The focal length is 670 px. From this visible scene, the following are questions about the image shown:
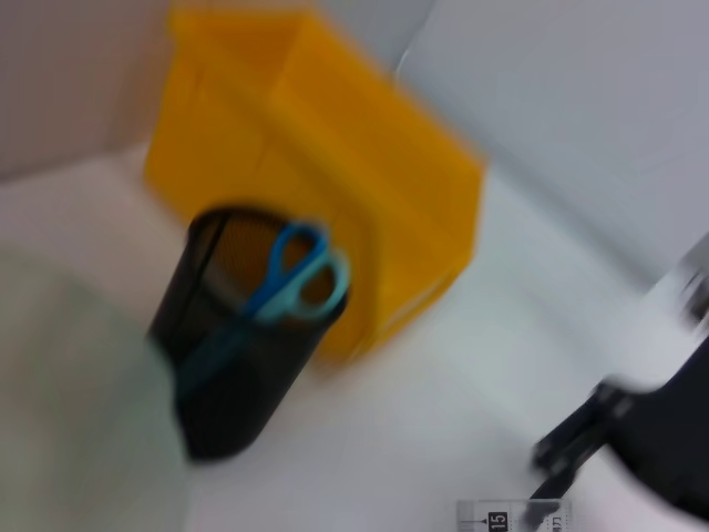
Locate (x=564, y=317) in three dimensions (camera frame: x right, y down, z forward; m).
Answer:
(0.198, 0.044, 0.617)

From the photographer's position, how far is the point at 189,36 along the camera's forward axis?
1.317 feet

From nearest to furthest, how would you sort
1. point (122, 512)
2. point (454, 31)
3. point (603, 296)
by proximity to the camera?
point (122, 512)
point (603, 296)
point (454, 31)

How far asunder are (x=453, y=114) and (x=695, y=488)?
59.8 centimetres

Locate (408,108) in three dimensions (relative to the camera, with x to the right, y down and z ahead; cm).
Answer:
(4.4, -11.6, 48.6)

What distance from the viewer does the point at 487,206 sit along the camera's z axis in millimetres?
704

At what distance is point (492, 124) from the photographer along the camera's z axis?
2.683ft

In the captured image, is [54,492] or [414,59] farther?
[414,59]

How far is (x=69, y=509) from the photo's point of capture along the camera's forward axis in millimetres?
294

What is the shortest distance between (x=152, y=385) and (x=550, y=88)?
0.62 metres

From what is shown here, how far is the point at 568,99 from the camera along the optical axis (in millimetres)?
762

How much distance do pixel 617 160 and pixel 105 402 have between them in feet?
2.09

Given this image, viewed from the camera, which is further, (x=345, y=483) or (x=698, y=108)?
(x=698, y=108)

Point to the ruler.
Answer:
[512,515]

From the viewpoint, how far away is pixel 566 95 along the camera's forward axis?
2.502 ft

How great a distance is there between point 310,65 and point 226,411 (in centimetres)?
29.1

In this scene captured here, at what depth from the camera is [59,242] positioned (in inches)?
15.91

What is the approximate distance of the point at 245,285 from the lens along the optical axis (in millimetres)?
366
